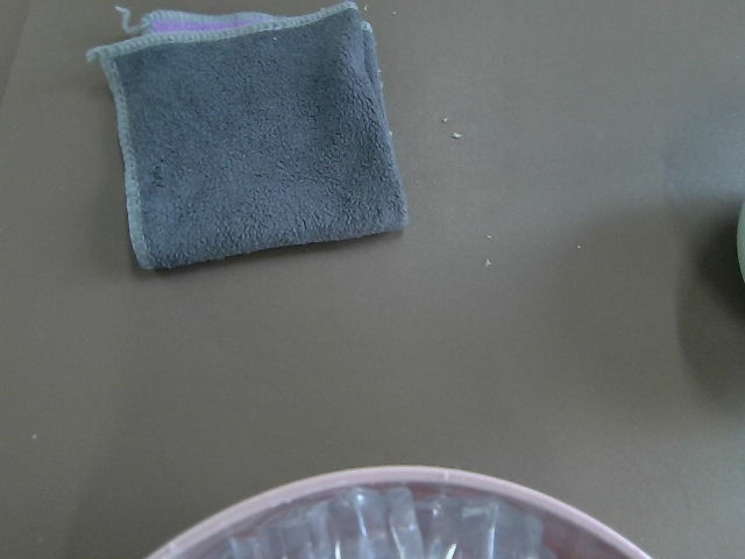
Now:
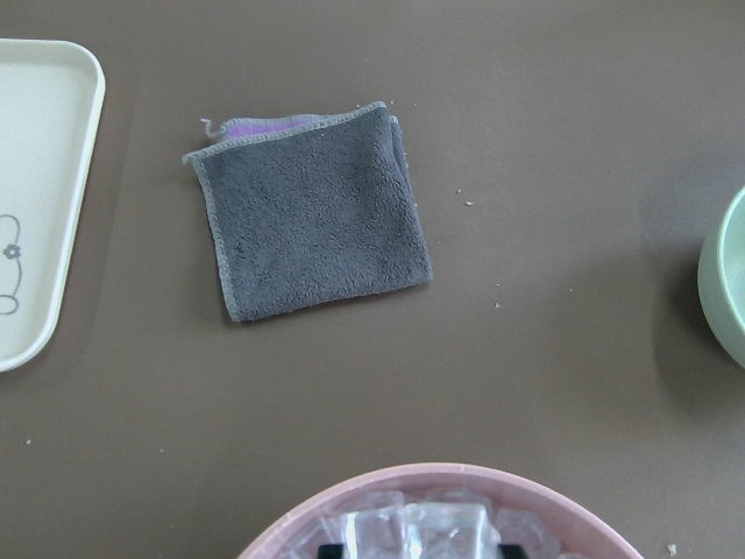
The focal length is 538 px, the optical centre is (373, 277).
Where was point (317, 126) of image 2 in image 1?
[268, 27]
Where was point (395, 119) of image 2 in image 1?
[368, 26]
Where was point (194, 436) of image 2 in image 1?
[83, 417]
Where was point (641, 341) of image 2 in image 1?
[663, 314]
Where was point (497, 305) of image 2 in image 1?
[488, 262]
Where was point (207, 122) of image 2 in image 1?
[125, 13]
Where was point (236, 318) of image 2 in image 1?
[147, 264]
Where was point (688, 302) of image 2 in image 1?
[719, 268]
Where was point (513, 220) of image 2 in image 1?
[511, 159]
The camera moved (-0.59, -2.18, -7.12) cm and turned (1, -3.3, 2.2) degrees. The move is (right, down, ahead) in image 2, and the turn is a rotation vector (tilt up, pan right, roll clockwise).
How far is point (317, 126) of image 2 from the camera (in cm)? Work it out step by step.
Match in image 1: (268, 27)
Lens distortion: small
With the camera's turn undone = (268, 27) rotated by (-1, 3.3, -2.2) degrees = (291, 44)
Disparity in y = 44 - 126 = -82 px
Pixels from centre = 44 - 277 = -233 px
Depth = (focal length · move down - pixels from centre · move ahead) / disparity = (538 · (-2.18) - (-233) · (-7.12)) / (-82) = (-1172.84 - 1658.96) / (-82) = -2831.8 / (-82) = 34.5 cm
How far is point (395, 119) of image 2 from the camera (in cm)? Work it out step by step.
Match in image 1: (368, 26)
Lens distortion: small
With the camera's turn undone = (368, 26) rotated by (-1, 3.3, -2.2) degrees = (390, 37)
Disparity in y = 37 - 119 = -82 px
Pixels from centre = 37 - 277 = -240 px
Depth = (focal length · move down - pixels from centre · move ahead) / disparity = (538 · (-2.18) - (-240) · (-7.12)) / (-82) = (-1172.84 - 1708.8) / (-82) = -2881.64 / (-82) = 35.1 cm
